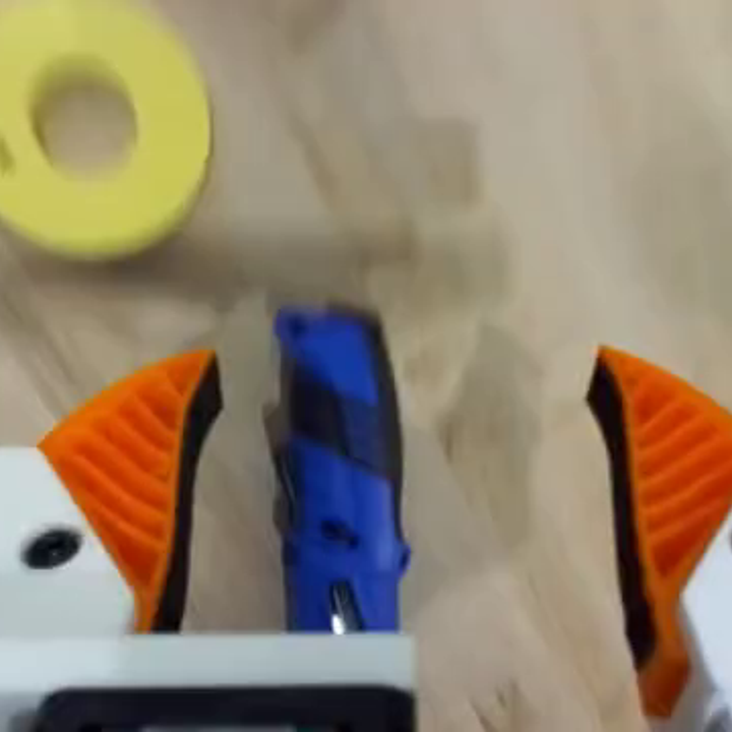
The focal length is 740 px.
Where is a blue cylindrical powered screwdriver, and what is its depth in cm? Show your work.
Position in the image: (340, 417)
Edge pixels: (278, 474), (402, 465)
Apparent size = √((402 − 278)² + (474 − 465)²) = 124 px
Physical size ≈ 5.2 cm
Distance = focal length × physical size ÷ apparent size = 740 × 5.2 ÷ 124 = 31.0 cm
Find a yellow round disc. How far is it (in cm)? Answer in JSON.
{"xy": [37, 43], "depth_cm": 25.7}
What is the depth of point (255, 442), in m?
0.326
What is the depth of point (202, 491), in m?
0.323
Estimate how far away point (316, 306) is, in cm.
32.1
